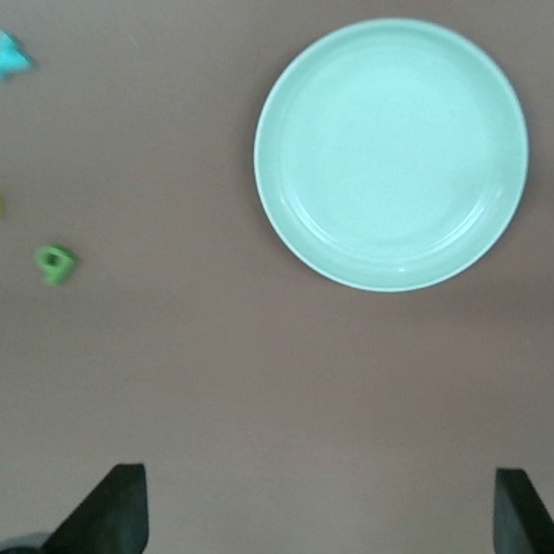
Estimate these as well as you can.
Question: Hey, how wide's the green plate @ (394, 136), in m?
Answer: 0.198 m.

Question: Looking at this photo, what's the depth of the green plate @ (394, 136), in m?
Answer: 0.446 m.

